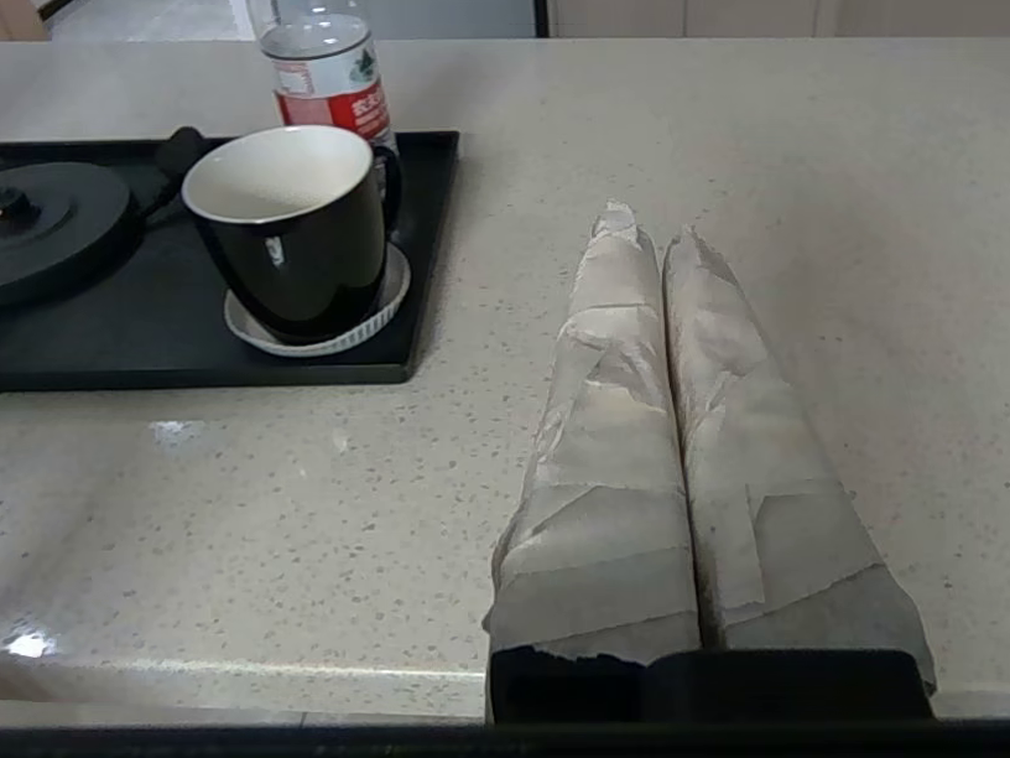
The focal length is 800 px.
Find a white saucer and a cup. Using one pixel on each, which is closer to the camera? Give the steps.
White saucer: pixel (243, 322), depth ~ 43.2 cm
Cup: pixel (319, 242), depth ~ 38.6 cm
Comparison: 38.6 < 43.2
Closer: cup
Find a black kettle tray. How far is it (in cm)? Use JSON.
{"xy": [133, 335], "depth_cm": 43.9}
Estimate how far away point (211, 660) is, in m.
0.312
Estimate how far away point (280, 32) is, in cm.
45.2
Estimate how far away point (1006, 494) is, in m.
0.366
